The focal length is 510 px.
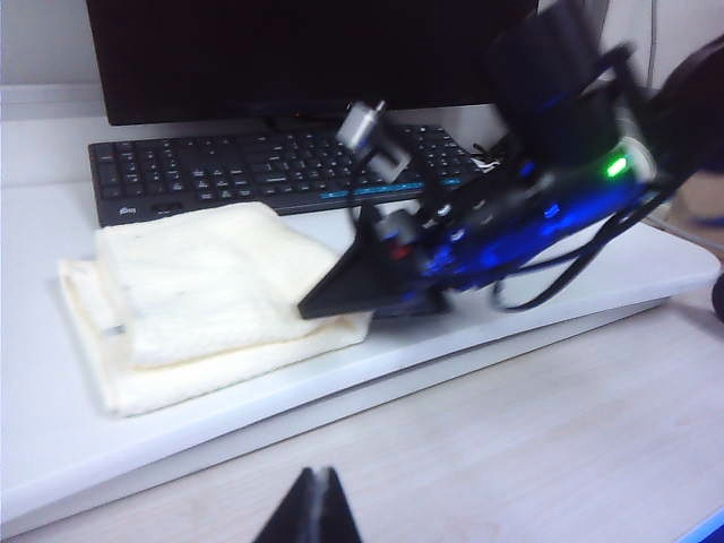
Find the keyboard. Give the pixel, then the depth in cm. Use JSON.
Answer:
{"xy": [270, 169], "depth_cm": 57.1}

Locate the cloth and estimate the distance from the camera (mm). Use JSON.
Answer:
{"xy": [214, 296], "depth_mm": 322}

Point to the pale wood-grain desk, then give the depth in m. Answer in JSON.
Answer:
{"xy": [532, 430], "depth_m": 0.353}

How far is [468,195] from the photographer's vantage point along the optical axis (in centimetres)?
27.8

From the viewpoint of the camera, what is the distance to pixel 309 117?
27.48 inches

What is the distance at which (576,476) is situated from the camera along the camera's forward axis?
1.052 feet

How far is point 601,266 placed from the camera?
462 mm

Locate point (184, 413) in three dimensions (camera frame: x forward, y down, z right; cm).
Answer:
(27.5, 7.5, -10.0)

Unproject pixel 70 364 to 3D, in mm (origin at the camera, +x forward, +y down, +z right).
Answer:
(304, 54, -177)

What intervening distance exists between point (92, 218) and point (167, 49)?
184mm

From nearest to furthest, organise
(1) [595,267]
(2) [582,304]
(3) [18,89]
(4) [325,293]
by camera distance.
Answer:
(4) [325,293]
(2) [582,304]
(1) [595,267]
(3) [18,89]

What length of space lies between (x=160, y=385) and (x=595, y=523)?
0.25m

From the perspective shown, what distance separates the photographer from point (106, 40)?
1.603 ft

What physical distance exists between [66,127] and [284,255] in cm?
38.4

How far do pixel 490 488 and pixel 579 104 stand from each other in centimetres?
22.1

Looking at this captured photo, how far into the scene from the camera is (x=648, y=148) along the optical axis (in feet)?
0.84

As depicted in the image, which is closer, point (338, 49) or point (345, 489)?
point (345, 489)

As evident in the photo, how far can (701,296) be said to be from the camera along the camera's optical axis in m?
0.53

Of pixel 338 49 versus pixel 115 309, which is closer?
pixel 115 309

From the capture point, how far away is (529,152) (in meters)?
0.27
